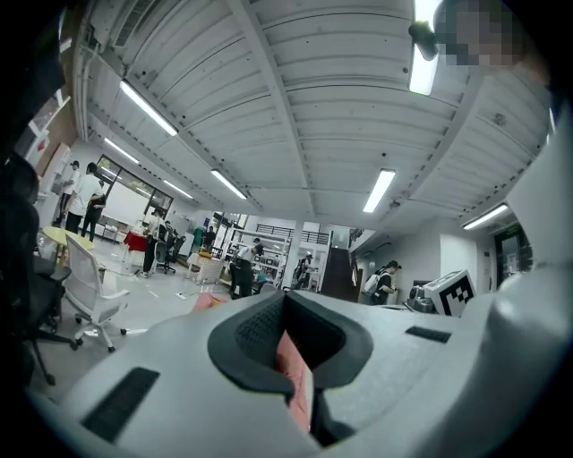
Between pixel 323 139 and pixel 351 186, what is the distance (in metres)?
1.262

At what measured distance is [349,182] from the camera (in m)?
2.449

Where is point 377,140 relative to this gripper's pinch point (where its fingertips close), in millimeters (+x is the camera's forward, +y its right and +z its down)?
(1337, 1235, -1229)

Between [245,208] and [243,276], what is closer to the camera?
[243,276]

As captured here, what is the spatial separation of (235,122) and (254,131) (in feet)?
1.052

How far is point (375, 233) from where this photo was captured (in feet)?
12.915

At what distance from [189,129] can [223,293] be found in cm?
373.0

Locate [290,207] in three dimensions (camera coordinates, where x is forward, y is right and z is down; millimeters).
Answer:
(4269, 148, -640)

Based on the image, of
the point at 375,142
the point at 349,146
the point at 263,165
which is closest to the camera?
the point at 375,142

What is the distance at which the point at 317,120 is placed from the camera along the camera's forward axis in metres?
1.437

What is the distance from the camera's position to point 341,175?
2353 mm

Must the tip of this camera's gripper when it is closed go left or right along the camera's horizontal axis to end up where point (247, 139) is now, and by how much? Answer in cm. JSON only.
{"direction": "left", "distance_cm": 64.4}

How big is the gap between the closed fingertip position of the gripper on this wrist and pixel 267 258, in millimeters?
3817

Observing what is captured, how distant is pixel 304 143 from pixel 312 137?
6.86 inches

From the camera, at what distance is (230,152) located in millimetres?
2348

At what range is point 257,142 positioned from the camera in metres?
2.020

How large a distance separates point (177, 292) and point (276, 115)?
3571mm

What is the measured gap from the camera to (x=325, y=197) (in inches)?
127.20

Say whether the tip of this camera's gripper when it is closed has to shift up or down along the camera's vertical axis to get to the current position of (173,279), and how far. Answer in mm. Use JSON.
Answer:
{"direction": "down", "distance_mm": 1264}

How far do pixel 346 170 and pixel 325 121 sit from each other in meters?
1.006

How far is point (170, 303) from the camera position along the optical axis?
1.669m

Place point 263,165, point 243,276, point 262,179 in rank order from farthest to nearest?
point 262,179 > point 263,165 > point 243,276

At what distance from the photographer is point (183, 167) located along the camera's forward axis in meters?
3.076

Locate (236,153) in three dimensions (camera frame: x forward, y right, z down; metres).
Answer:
(2.348, -0.950, -1.432)

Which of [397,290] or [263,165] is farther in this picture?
[397,290]

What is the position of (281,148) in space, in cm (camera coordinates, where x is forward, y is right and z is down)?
(207.0, -7.2, -130.6)

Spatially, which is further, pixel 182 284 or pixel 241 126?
pixel 182 284
